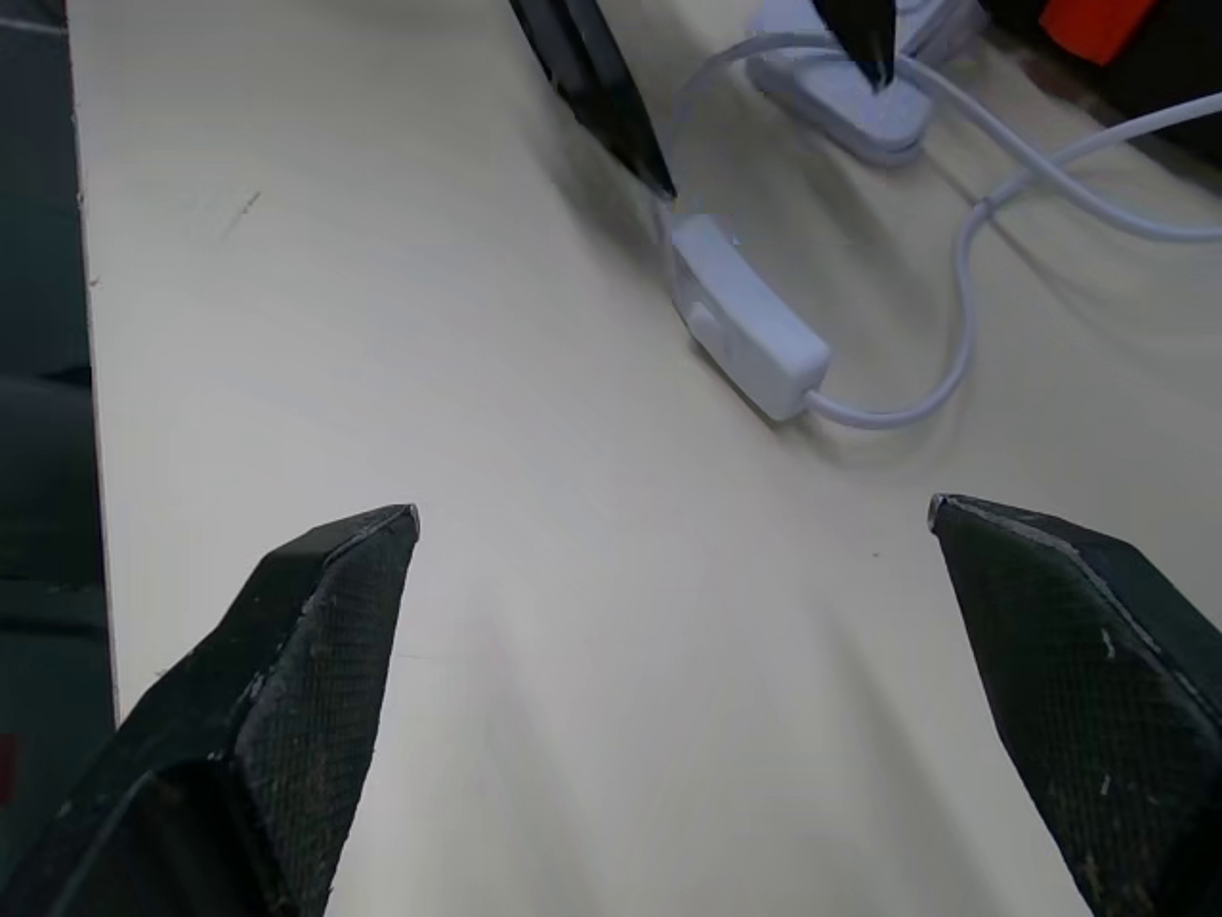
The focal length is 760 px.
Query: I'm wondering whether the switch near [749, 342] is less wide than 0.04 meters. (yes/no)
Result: yes
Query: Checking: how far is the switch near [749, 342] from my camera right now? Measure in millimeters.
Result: It's about 195 millimeters away.
